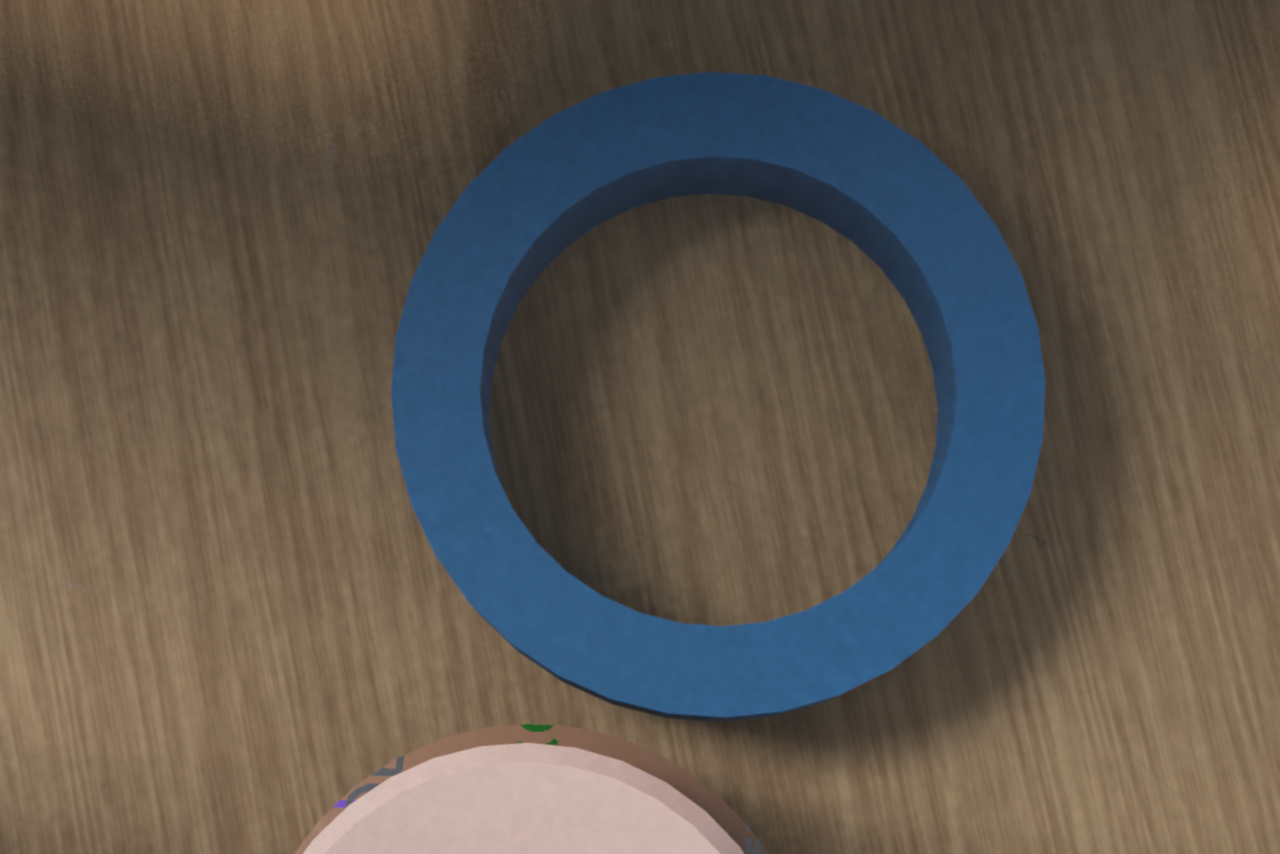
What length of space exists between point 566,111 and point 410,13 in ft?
0.146

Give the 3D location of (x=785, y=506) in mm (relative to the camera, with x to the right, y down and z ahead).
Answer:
(25, 13, 395)

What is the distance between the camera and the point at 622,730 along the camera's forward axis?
0.390 meters

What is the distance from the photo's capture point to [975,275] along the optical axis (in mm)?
377

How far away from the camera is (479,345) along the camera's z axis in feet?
1.231

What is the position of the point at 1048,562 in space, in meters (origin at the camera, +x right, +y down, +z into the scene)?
(0.069, 0.023, 0.394)

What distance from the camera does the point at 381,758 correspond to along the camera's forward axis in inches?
15.31

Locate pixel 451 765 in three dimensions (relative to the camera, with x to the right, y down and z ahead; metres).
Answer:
(-0.020, 0.036, 0.248)

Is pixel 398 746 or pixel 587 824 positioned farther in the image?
pixel 398 746

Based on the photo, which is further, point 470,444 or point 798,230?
point 798,230

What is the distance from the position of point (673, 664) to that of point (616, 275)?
72 mm

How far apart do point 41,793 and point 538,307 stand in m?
0.116

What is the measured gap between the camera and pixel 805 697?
0.367 metres

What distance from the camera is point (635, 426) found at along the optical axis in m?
0.397

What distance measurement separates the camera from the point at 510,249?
377 mm

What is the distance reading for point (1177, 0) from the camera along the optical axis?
0.409 metres

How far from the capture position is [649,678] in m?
0.367

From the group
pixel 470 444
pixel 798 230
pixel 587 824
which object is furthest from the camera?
pixel 798 230

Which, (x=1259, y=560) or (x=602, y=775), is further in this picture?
(x=1259, y=560)

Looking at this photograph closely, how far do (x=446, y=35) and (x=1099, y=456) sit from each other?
0.134m

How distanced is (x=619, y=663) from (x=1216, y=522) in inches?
4.18

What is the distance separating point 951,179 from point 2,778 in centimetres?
18.4

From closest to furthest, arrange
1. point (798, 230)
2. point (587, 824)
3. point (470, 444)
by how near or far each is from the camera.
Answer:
point (587, 824)
point (470, 444)
point (798, 230)
